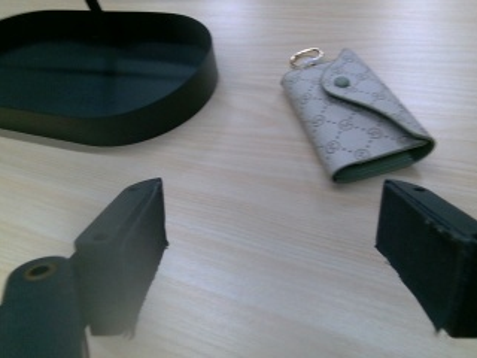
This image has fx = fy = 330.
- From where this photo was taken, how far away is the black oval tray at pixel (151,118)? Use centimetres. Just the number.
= 23.6
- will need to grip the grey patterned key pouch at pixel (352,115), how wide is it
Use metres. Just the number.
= 0.063
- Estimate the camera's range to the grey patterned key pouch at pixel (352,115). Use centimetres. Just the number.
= 20.7
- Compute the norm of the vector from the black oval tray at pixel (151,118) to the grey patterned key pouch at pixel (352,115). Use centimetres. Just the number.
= 14.0
